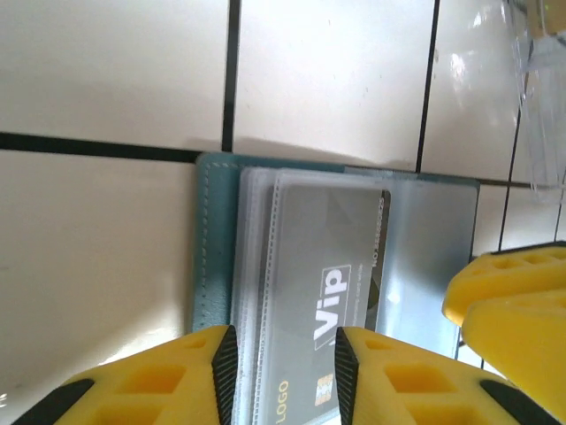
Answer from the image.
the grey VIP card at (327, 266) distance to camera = 0.124 m
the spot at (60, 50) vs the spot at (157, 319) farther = The spot at (157, 319)
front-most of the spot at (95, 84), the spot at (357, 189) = The spot at (95, 84)
